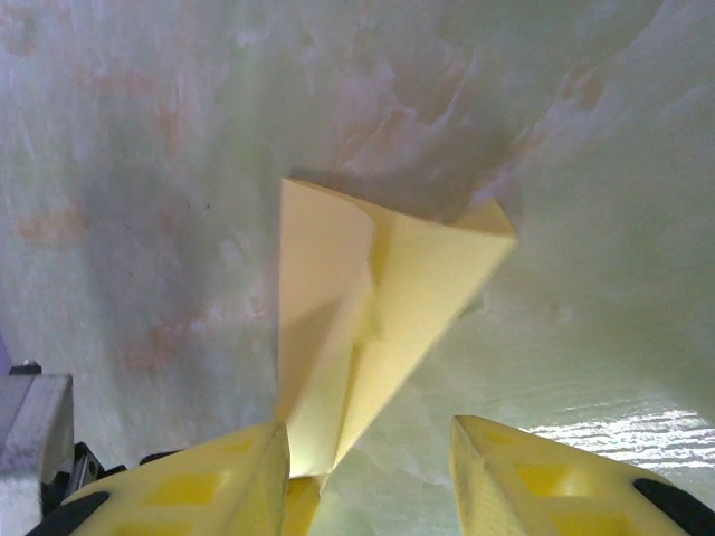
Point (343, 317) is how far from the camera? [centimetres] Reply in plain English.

Point (343, 317) lies at roughly 15.4 cm from the camera.

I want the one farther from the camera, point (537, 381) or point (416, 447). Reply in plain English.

Between point (416, 447) and point (537, 381), the one that lies farther from the camera is point (416, 447).

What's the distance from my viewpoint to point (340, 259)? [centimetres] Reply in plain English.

Seen from the camera, point (340, 259) lies at a depth of 15.0 cm.

